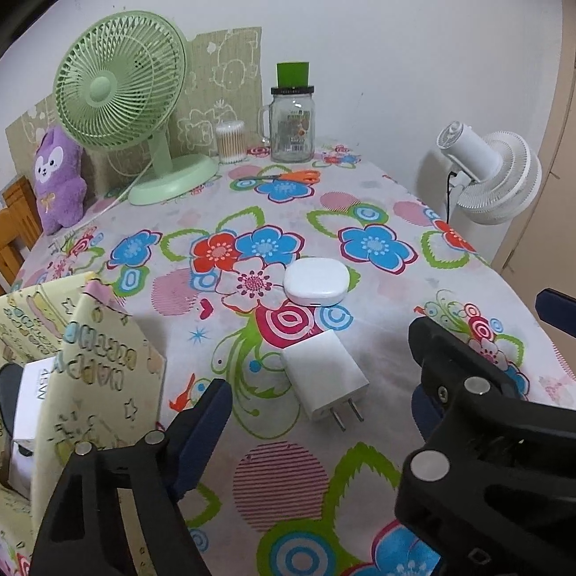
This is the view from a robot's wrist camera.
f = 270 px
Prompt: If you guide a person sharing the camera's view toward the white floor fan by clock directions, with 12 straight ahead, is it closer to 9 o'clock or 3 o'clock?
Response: 3 o'clock

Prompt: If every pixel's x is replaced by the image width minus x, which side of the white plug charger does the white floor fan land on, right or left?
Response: left

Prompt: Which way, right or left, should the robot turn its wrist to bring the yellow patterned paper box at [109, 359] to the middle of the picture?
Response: left

